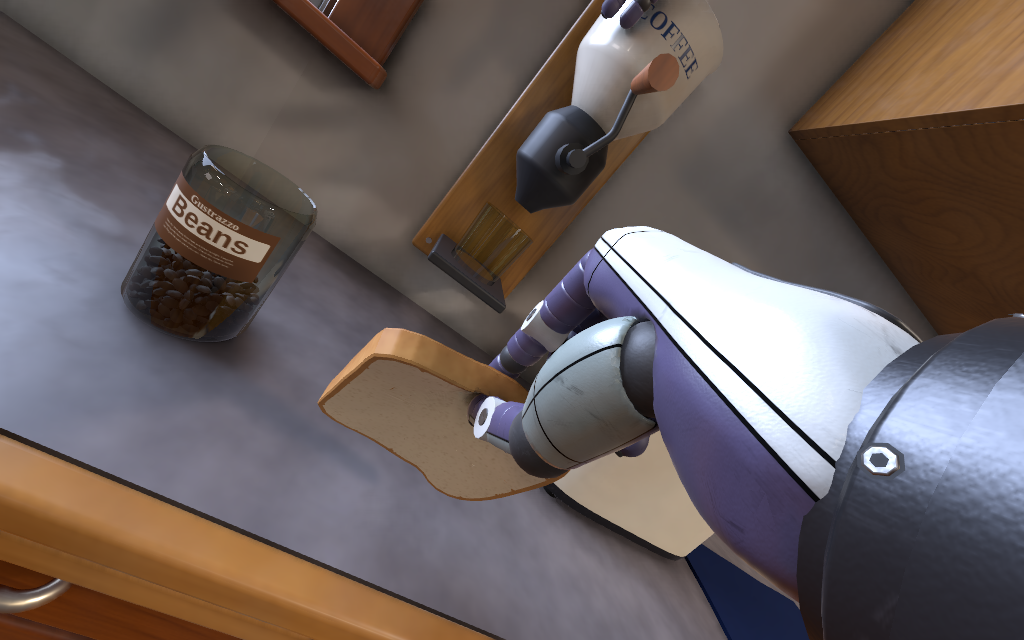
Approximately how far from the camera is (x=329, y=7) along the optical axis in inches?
16.12

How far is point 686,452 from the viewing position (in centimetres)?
6.5

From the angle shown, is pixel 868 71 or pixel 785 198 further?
pixel 785 198

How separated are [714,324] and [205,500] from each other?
23.3cm

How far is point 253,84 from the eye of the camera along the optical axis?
1.415 feet

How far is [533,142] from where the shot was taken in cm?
38.0

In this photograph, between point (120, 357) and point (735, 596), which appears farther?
point (735, 596)

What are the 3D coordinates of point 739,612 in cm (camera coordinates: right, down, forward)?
(29.0, 37.3, 47.9)

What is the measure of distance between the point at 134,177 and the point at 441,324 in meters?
0.343

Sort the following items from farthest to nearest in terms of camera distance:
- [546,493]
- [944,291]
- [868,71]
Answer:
[944,291] → [868,71] → [546,493]

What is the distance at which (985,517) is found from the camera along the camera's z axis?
3.1 centimetres

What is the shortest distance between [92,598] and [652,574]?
1.543 ft

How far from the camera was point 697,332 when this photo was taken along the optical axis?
0.221 ft

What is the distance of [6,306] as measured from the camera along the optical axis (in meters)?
0.186

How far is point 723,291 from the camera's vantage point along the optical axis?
0.070 metres

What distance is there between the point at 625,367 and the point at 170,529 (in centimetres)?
20.8

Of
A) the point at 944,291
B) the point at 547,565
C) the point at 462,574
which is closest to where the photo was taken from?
the point at 462,574

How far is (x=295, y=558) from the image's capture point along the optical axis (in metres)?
0.188

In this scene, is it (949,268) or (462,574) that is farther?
(949,268)

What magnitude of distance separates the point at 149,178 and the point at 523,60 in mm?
402

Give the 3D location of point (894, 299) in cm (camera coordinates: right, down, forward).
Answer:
(62.1, -3.3, 60.9)

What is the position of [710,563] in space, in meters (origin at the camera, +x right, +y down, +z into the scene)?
(0.284, 0.348, 0.536)

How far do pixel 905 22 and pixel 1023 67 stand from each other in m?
0.215
